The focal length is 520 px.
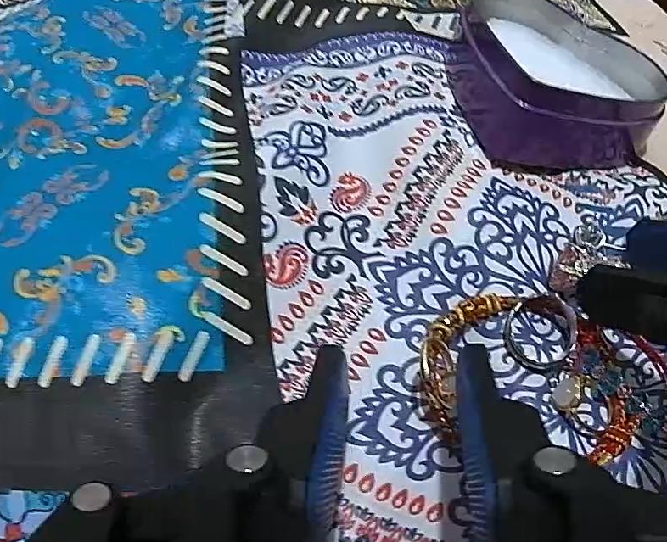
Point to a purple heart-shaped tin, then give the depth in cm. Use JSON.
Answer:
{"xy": [563, 100], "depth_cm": 15.9}

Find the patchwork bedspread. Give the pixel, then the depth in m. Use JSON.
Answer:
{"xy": [25, 159], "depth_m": 0.173}

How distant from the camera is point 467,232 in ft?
0.544

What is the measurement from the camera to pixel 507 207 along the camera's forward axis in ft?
0.558

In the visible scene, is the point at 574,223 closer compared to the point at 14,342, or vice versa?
the point at 14,342

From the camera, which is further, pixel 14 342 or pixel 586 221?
pixel 586 221

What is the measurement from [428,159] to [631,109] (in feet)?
0.268

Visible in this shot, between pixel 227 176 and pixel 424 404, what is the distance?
0.304 feet

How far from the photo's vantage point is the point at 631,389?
136 mm

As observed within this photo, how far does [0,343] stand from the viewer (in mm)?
123

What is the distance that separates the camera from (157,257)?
0.144 metres

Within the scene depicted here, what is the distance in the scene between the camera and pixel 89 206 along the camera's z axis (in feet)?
0.495

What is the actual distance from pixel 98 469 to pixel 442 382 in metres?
0.097

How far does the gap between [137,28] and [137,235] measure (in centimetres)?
14.8

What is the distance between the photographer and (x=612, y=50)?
0.206 meters

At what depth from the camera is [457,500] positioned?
122 millimetres

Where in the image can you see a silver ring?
(538,333)

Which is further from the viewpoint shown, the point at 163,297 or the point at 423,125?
the point at 423,125

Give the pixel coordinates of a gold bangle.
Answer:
(440, 343)

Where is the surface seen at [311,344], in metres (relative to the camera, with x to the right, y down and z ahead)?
(-0.007, 0.022, 0.152)

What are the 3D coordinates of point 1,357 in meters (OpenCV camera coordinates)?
(-0.093, 0.025, 0.122)
